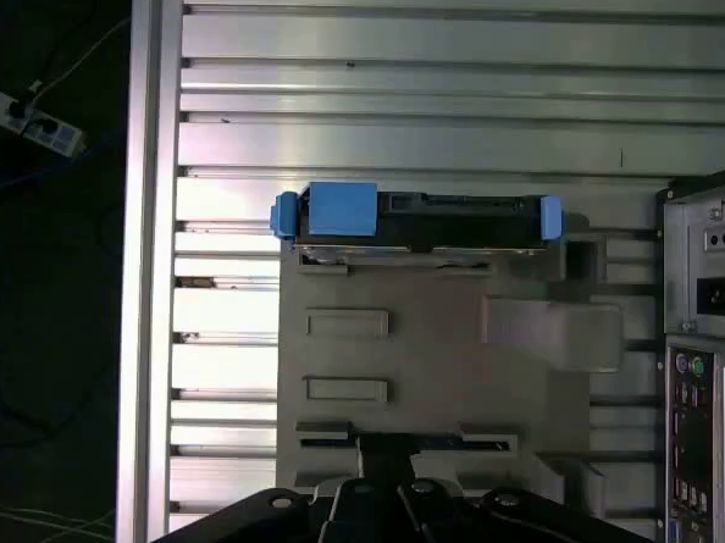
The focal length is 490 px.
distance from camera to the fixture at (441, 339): 0.34 m
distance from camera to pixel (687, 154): 0.35 m
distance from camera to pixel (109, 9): 1.18 m
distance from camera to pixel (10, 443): 1.14 m
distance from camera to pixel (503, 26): 0.35 m
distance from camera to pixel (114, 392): 1.16 m
